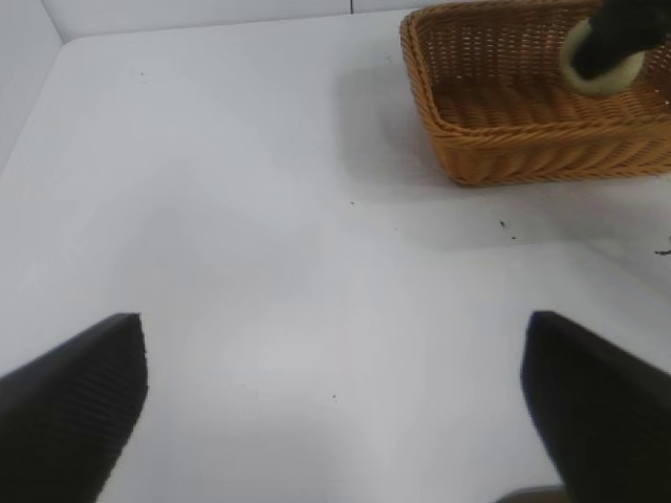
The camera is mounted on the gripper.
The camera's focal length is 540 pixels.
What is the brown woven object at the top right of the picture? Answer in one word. Basket
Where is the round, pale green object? The round, pale green object is in the brown wicker basket.
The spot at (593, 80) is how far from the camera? About 36.9 cm.
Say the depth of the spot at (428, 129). About 38.2 cm.
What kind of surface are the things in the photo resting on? A white tabletop
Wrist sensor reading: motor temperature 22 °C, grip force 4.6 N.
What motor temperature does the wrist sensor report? The motor temperature is 22 °C.
